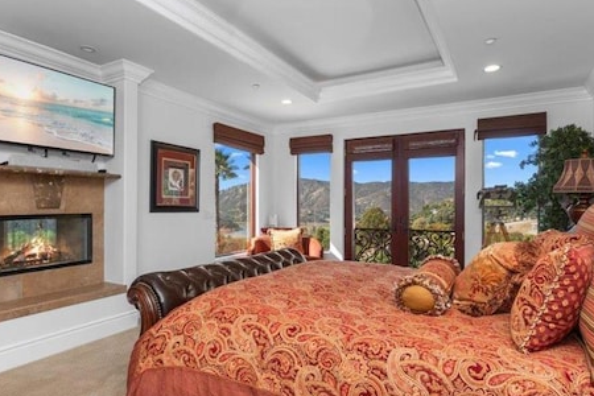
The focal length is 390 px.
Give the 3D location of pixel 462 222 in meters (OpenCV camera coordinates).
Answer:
(2.12, 0.32, 5.16)

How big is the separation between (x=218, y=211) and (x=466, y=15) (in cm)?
385

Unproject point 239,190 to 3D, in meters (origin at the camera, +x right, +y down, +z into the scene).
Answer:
(-0.91, -0.11, 5.92)

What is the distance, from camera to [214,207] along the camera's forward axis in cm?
523

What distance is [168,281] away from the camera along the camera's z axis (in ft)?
7.13

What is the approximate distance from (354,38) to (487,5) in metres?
1.25

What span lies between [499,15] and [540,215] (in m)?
2.66

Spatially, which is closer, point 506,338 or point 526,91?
point 506,338

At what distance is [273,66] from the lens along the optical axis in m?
4.01

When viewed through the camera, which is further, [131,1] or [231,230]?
[231,230]

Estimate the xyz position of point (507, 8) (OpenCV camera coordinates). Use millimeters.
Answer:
(1424, -1293, 2744)

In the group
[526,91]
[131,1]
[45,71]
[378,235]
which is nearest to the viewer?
[131,1]

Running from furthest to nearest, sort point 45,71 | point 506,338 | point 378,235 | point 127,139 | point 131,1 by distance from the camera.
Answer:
point 378,235
point 127,139
point 45,71
point 131,1
point 506,338

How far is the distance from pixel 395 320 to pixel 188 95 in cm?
389

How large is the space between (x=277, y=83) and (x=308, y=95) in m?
0.62

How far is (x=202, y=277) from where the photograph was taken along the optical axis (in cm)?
236

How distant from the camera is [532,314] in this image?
1355 mm

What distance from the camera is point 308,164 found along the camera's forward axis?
6294 millimetres

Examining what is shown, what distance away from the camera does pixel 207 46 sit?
325 cm

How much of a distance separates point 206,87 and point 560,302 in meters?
3.95

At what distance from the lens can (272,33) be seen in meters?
3.52

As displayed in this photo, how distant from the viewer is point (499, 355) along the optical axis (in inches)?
52.1
